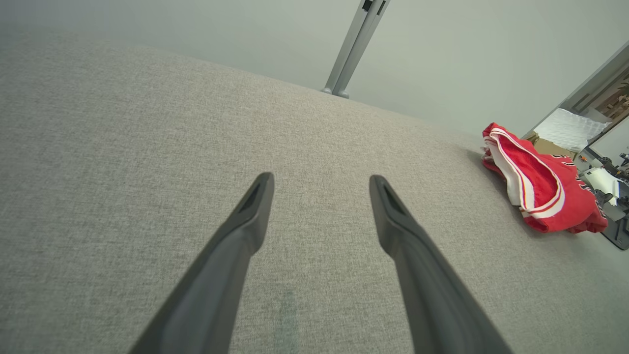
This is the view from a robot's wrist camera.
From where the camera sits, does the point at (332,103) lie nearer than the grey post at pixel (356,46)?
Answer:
Yes
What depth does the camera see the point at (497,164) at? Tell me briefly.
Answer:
Roughly 360 millimetres from the viewpoint.
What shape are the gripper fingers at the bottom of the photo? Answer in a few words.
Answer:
Long and tapered with rounded tips
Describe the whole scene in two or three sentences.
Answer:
A gripper with two dark fingers points out over a wide, mostly empty grey fabric-like surface. A crumpled red cloth with white trim lies on the right, with some clutter behind it. A metal post stands at the back against a plain pale background.
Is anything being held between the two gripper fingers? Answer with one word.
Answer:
No
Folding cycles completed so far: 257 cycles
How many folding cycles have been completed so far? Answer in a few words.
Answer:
257 cycles
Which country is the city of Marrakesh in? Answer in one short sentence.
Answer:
Marrakesh is in Morocco.
